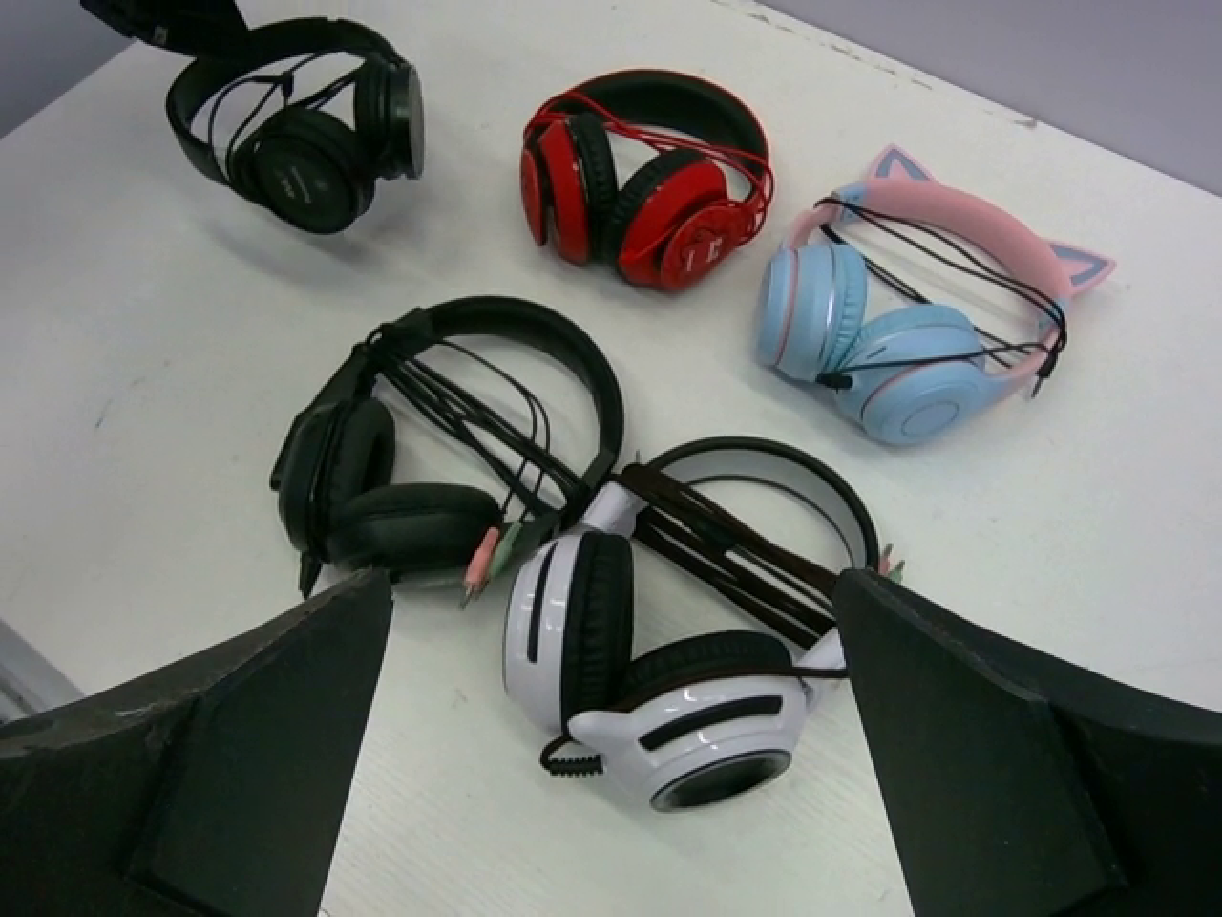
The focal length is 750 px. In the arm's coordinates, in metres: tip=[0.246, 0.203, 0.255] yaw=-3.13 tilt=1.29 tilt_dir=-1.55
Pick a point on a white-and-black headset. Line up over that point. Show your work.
White-and-black headset: pixel (690, 725)
Where the gripper would land: (625, 710)
Offset right in the image ≈ 0.026 m
Offset up in the image ≈ -0.006 m
Image right, in the arm's axes = (cos(yaw), sin(yaw)) = (cos(-3.13), sin(-3.13)) = (-1.000, -0.012)
Image up, in the arm's axes = (-sin(yaw), cos(yaw)) = (0.012, -1.000)
Move = offset right * image right + offset up * image up = 0.026 * (-1.000, -0.012) + (-0.006) * (0.012, -1.000) = (-0.026, 0.006) m
Target = tip + move = (0.246, 0.203) + (-0.026, 0.006) = (0.220, 0.209) m
Length of the move = sqrt((-0.026)^2 + 0.006^2) = 0.027 m
Lined up before the move (within 0.02 m)? 0.027 >= 0.02, so no
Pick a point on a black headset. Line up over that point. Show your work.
Black headset: pixel (354, 520)
Where the gripper would land: (625, 710)
Offset right in the image ≈ -0.132 m
Offset up in the image ≈ 0.092 m
Image right, in the arm's axes = (cos(yaw), sin(yaw)) = (cos(-3.13), sin(-3.13)) = (-1.000, -0.012)
Image up, in the arm's axes = (-sin(yaw), cos(yaw)) = (0.012, -1.000)
Move = offset right * image right + offset up * image up = -0.132 * (-1.000, -0.012) + 0.092 * (0.012, -1.000) = (0.133, -0.090) m
Target = tip + move = (0.246, 0.203) + (0.133, -0.090) = (0.379, 0.113) m
Length of the move = sqrt(0.133^2 + (-0.090)^2) = 0.161 m
Lined up before the move (within 0.02 m)? 0.161 >= 0.02, so no
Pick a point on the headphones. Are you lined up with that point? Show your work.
Headphones: pixel (663, 228)
Where the gripper would land: (625, 710)
Offset right in the image ≈ 0.025 m
Offset up in the image ≈ 0.274 m
Image right, in the arm's axes = (cos(yaw), sin(yaw)) = (cos(-3.13), sin(-3.13)) = (-1.000, -0.012)
Image up, in the arm's axes = (-sin(yaw), cos(yaw)) = (0.012, -1.000)
Move = offset right * image right + offset up * image up = 0.025 * (-1.000, -0.012) + 0.274 * (0.012, -1.000) = (-0.022, -0.274) m
Target = tip + move = (0.246, 0.203) + (-0.022, -0.274) = (0.224, -0.071) m
Length of the move = sqrt((-0.022)^2 + (-0.274)^2) = 0.275 m
Lined up (within 0.02 m)? 0.275 >= 0.02, so no
